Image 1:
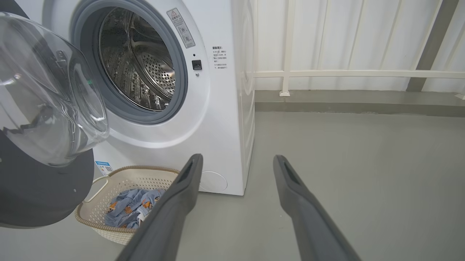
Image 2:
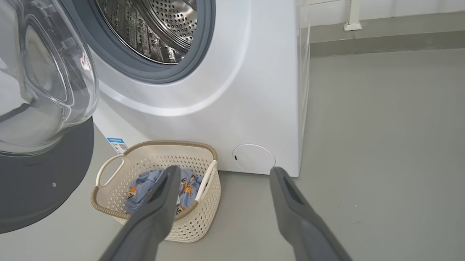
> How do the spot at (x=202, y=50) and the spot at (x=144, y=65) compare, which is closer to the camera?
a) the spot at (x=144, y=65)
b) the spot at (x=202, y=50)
b
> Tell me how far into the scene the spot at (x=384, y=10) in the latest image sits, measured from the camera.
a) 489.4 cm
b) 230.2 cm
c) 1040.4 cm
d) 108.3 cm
d
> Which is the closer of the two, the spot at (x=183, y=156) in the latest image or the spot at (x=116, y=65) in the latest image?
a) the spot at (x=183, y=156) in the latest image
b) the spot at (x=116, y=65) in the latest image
b
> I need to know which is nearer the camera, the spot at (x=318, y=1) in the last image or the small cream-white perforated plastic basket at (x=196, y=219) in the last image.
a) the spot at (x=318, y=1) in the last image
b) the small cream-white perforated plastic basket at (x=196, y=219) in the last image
b
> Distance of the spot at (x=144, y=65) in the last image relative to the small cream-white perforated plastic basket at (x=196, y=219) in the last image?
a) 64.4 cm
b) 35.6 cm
b
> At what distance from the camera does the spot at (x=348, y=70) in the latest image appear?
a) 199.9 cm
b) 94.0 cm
b
